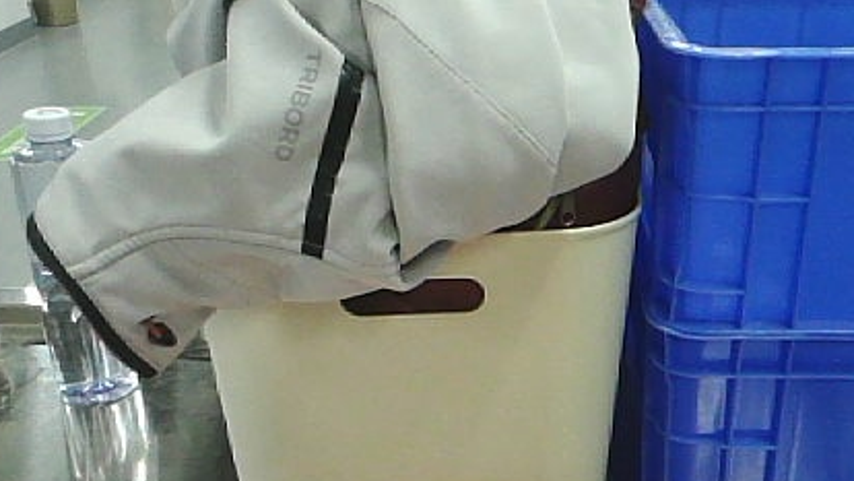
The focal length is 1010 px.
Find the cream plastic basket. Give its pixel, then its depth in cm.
(502, 418), 58.6 cm
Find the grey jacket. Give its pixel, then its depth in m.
(390, 52), 0.411 m
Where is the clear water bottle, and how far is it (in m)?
(48, 143), 0.743 m
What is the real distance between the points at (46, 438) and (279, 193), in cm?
47.1
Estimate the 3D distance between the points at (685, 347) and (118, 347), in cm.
30.5
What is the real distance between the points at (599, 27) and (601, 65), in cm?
2.1
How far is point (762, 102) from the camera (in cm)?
51.9
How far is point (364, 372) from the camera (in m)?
0.565
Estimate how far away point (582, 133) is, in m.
0.462
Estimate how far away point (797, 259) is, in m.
0.559
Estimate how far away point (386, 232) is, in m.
0.435
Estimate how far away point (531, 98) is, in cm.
44.2
